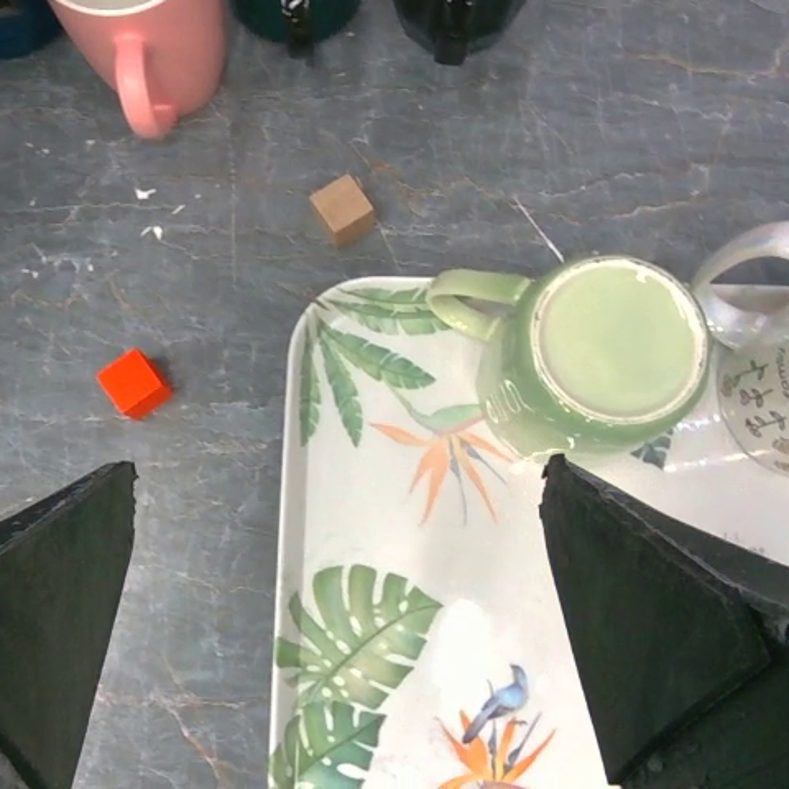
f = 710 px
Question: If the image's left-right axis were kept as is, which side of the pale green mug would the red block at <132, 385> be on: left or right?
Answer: Left.

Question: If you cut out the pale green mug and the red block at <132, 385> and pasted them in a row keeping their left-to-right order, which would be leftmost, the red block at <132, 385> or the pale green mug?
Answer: The red block.

